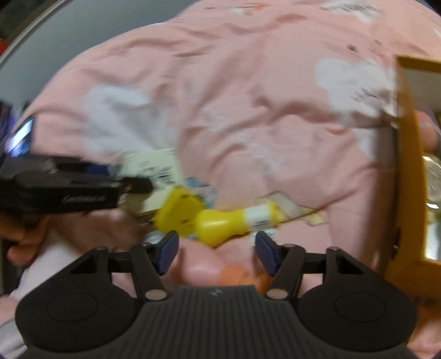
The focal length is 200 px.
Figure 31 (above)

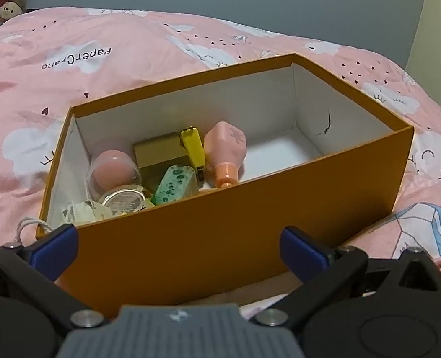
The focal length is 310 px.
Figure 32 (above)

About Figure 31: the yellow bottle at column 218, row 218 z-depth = 202 mm
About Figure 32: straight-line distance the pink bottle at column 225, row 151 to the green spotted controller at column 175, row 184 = 77 mm
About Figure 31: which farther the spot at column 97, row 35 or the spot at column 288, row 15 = The spot at column 97, row 35
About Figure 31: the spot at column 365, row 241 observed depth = 157 mm
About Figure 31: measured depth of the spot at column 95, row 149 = 224 mm
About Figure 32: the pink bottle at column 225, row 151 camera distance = 366 mm
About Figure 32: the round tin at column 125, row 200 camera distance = 335 mm
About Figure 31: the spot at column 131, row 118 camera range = 242 mm
